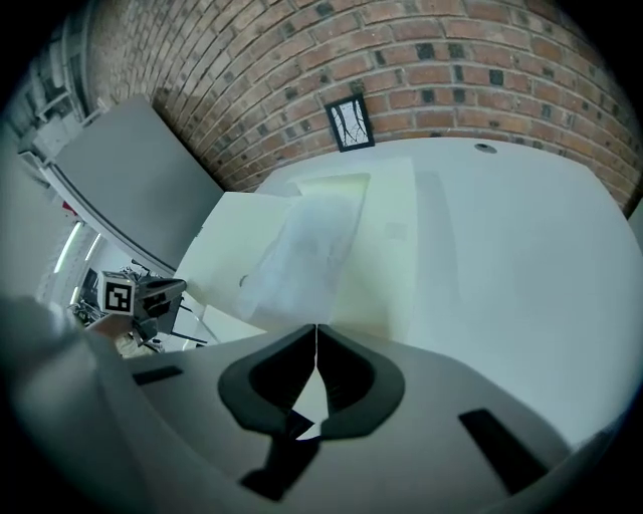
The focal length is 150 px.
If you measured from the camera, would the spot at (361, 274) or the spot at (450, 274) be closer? The spot at (361, 274)
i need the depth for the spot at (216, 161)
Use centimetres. 64.4 centimetres
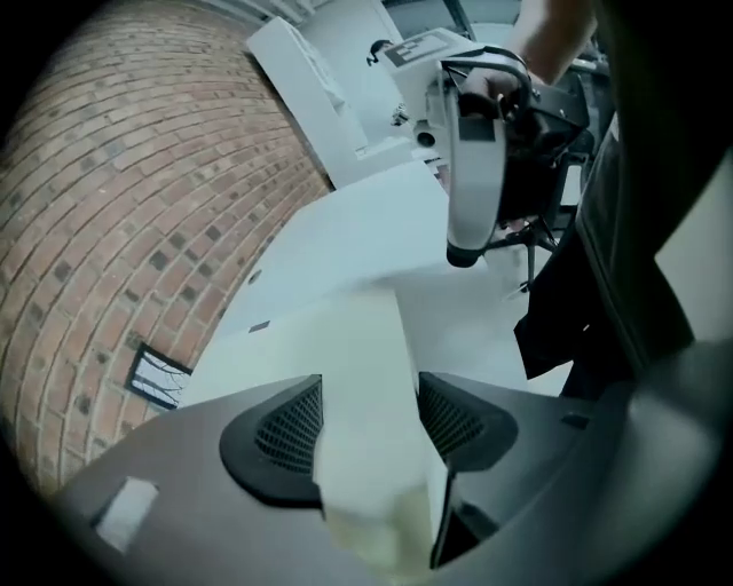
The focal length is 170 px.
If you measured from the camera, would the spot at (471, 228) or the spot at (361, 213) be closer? The spot at (471, 228)
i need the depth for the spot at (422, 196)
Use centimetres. 35.7 centimetres
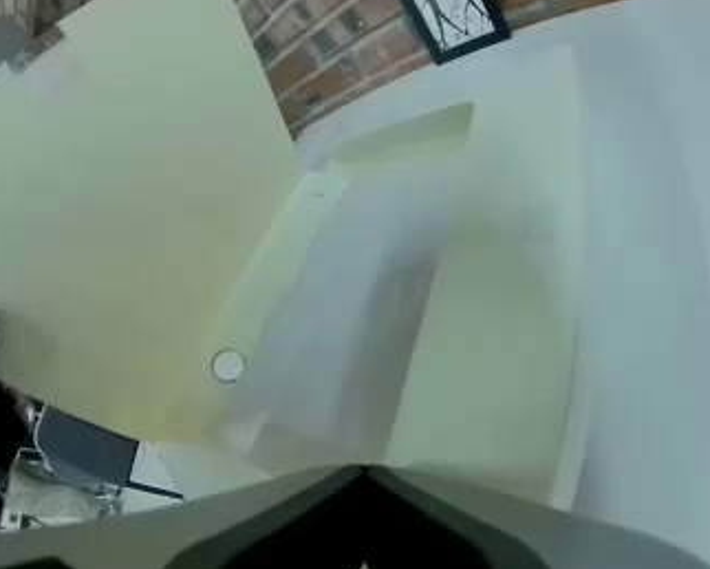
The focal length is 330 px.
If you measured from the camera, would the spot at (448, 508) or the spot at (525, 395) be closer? The spot at (448, 508)
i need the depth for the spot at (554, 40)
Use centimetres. 29.1 centimetres
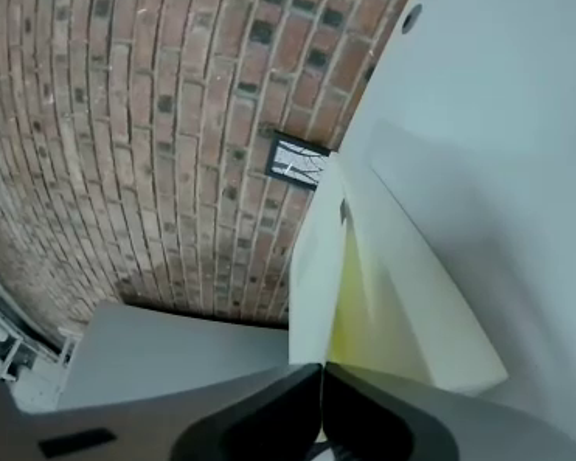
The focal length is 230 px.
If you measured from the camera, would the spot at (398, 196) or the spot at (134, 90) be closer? The spot at (398, 196)
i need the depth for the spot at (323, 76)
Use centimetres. 44.1 centimetres
